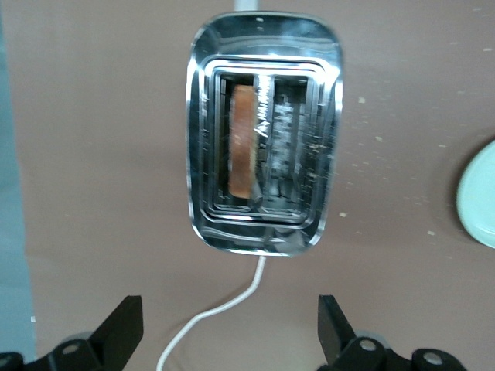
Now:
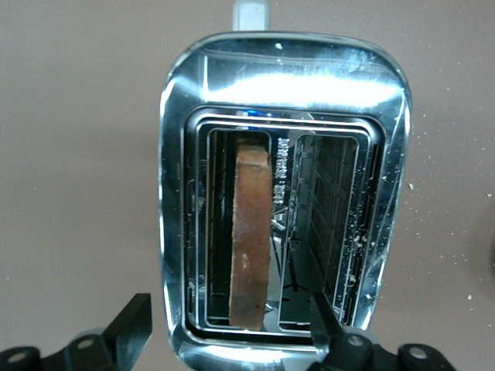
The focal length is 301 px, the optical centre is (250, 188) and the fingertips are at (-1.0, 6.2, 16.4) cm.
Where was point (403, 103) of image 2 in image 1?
[336, 53]
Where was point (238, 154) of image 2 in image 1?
[235, 88]
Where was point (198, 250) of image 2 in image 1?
[210, 154]
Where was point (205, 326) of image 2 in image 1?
[216, 209]
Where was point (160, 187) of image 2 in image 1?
[187, 112]
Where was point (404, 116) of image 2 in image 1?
[337, 61]
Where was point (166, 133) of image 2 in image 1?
[192, 75]
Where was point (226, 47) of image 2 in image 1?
[228, 21]
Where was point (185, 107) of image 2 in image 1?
[204, 58]
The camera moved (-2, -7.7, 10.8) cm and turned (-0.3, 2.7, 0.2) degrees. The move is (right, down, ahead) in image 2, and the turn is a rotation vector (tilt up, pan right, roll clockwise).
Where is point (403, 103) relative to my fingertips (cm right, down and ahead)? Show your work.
In image 1: (336, 53)
Lens distortion: small
Without the rotation = (336, 53) rotated by (0.3, -2.7, -0.2) degrees = (321, 52)
Parallax in x = 321 − 403 = -82 px
Pixels from centre = 321 − 250 = 71 px
Depth = (focal length × move right − pixels from centre × move ahead) ÷ parallax = (301 × (-2) − 71 × 10.8) ÷ (-82) = (-602 − 766.8) ÷ (-82) = -1368.8 ÷ (-82) = 16.7 cm
Right of the camera = (x − centre x) × depth ÷ focal length = (403 − 250) × 16.7 ÷ 301 = 8.5 cm
Down from the camera = (y − centre y) × depth ÷ focal length = (103 − 188) × 16.7 ÷ 301 = -4.7 cm
From the fingertips = (right, down, depth) − fingertips = (8.5, -4.7, 16.7) − (-1.0, 6.2, 16.4) = (9.5, -10.9, 0.3) cm
Is that point where the fingertips would close? no
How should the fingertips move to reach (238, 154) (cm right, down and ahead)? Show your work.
In image 1: (235, 88)
Lens distortion: small
Without the rotation = (235, 88) rotated by (0.3, -2.7, -0.2) degrees = (220, 86)
Parallax in y = 86 − 154 = -68 px
Pixels from centre = 86 − 188 = -102 px
Depth = (focal length × move down − pixels from centre × move ahead) ÷ parallax = (301 × (-7.7) − (-102) × 10.8) ÷ (-68) = (-2317.7 − (-1101.6)) ÷ (-68) = -1216.1 ÷ (-68) = 17.9 cm
Right of the camera = (x − centre x) × depth ÷ focal length = (238 − 250) × 17.9 ÷ 301 = -0.7 cm
Down from the camera = (y − centre y) × depth ÷ focal length = (154 − 188) × 17.9 ÷ 301 = -2.0 cm
From the fingertips = (right, down, depth) − fingertips = (-0.7, -2.0, 17.9) − (-1.0, 6.2, 16.4) = (0.3, -8.2, 1.5) cm
Is that point where the fingertips would close? no
